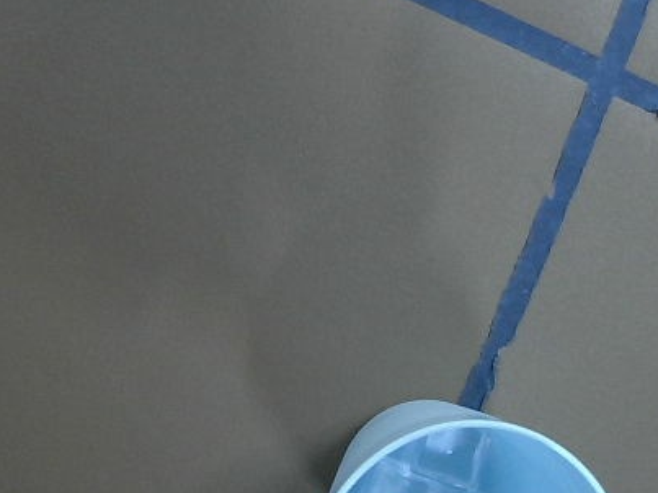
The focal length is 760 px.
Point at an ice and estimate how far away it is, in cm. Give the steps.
Position in the image: (451, 454)
Edges: (413, 458), (484, 458)
Apparent size = 484 - 413 = 71 px
Physical size: about 2.3 cm
Depth = focal length * physical size / apparent size = 760 * 2.3 / 71 = 24.6 cm
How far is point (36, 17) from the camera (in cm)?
24.0
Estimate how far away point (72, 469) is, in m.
0.25
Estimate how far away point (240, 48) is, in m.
0.25
